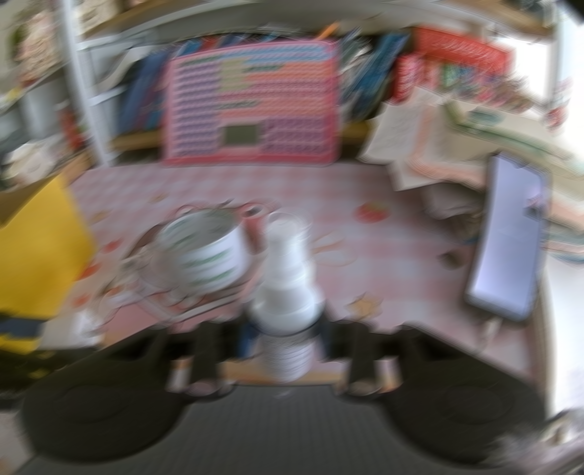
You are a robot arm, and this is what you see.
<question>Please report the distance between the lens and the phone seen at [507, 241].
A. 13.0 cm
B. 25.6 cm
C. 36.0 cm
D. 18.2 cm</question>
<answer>D. 18.2 cm</answer>
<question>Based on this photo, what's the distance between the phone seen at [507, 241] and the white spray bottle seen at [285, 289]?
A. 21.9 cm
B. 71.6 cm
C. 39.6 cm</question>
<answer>A. 21.9 cm</answer>
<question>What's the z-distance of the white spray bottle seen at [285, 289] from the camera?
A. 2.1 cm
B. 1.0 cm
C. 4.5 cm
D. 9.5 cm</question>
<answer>D. 9.5 cm</answer>
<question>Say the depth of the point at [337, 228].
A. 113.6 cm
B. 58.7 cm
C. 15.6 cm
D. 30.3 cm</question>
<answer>D. 30.3 cm</answer>
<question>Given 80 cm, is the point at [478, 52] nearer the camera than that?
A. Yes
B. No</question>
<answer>A. Yes</answer>
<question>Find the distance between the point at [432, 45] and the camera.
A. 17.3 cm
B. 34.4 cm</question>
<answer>B. 34.4 cm</answer>
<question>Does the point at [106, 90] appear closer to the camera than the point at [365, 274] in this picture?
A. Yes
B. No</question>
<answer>B. No</answer>
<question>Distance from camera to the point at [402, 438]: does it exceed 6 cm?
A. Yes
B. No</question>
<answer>B. No</answer>
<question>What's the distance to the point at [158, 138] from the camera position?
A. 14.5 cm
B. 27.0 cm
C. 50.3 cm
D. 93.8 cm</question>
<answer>C. 50.3 cm</answer>
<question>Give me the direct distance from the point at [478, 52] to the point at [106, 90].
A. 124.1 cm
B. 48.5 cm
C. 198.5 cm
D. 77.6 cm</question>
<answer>D. 77.6 cm</answer>
